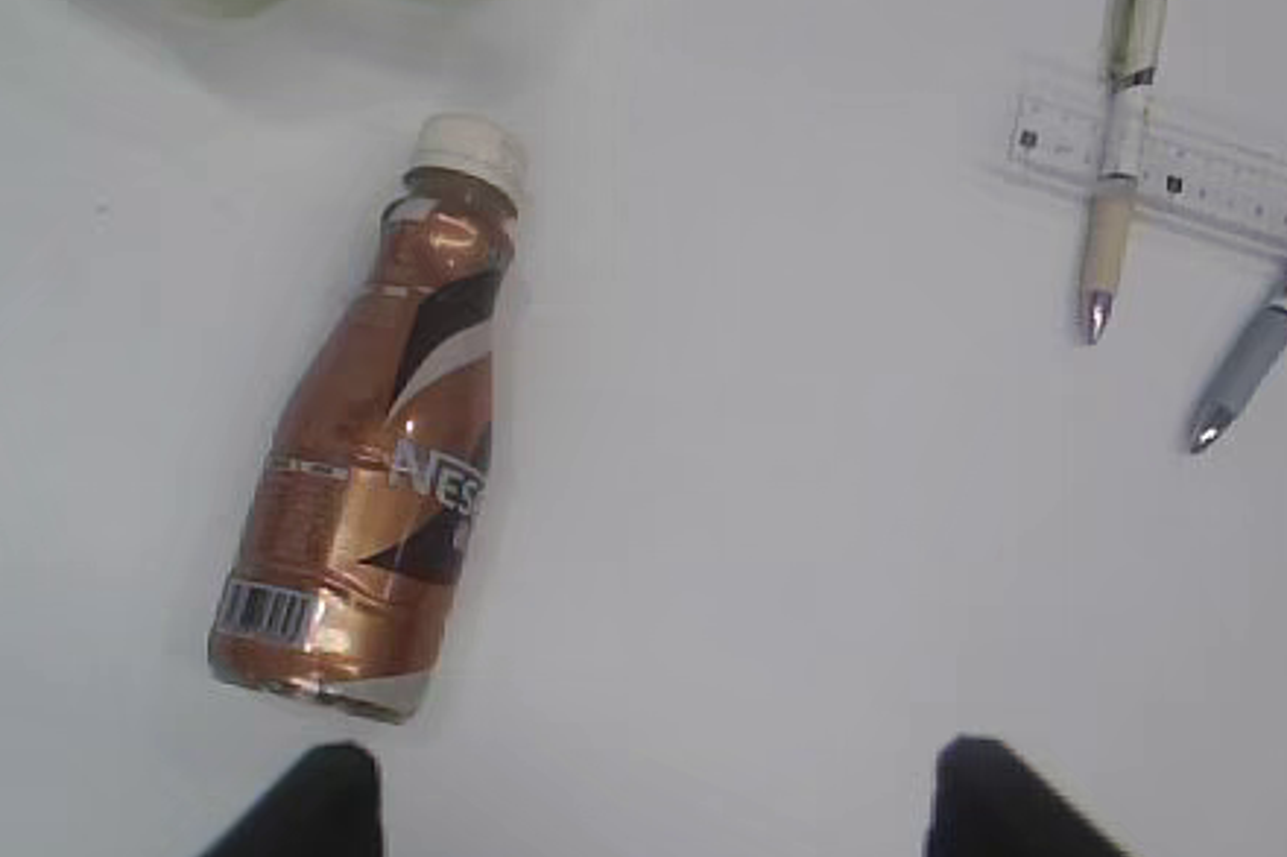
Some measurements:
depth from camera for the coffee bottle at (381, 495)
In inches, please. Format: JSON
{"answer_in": 14}
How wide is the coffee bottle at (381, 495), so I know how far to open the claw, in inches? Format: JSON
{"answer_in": 2}
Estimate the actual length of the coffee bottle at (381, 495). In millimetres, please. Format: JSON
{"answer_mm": 161}
